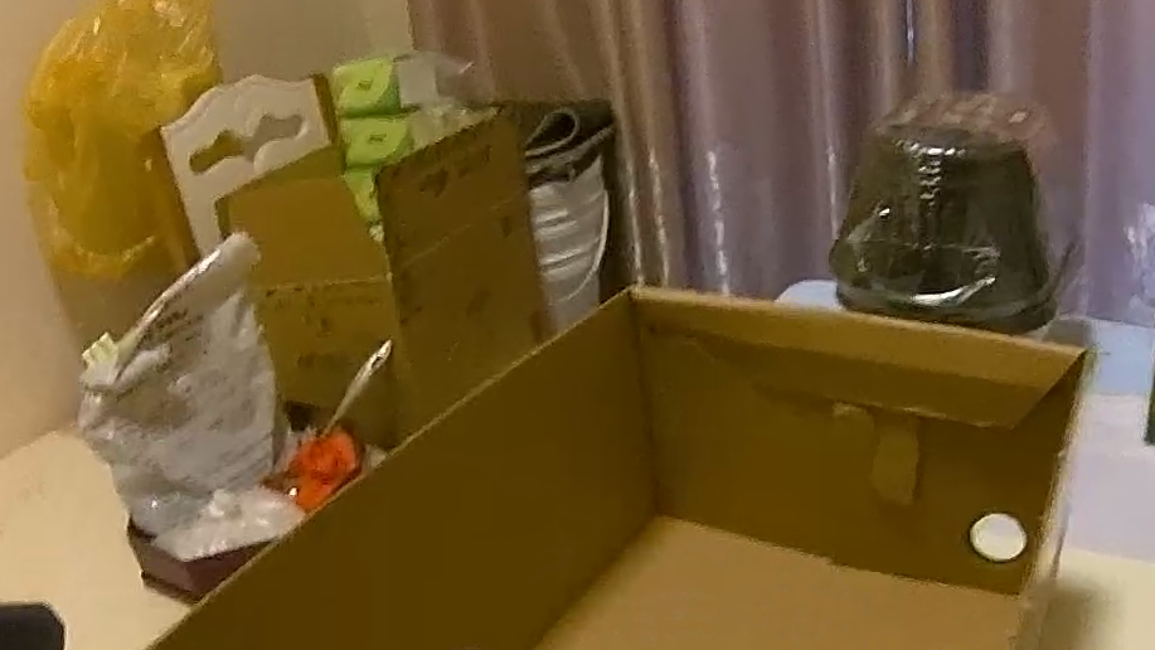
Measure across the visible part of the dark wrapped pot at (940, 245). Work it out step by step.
Physical size ≈ 10.6 cm
Edges: (849, 191), (1043, 220)
Apparent size = √((1043 - 849)² + (220 - 191)²) = 196 px
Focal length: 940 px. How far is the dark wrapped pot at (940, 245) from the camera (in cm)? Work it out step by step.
Distance from the camera = focal length × physical size / apparent size = 940 × 10.6 / 196 = 50.8 cm
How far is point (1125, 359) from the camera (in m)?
0.60
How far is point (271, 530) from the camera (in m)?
0.91
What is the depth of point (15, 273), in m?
1.19
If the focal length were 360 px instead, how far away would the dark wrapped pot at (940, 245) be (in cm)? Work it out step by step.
Distance from the camera = focal length × physical size / apparent size = 360 × 10.6 / 196 = 19.5 cm
